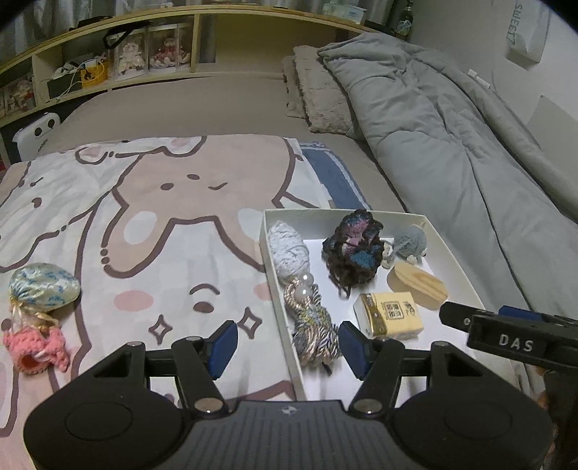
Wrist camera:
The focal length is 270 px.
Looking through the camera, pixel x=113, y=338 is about twenty-four centimetres away.
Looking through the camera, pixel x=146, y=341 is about twenty-five centimetres away.
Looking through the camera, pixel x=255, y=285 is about thirty-two centimetres away.
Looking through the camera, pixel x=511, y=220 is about thirty-three centimetres away.
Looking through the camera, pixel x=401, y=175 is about forty-nine centimetres away.
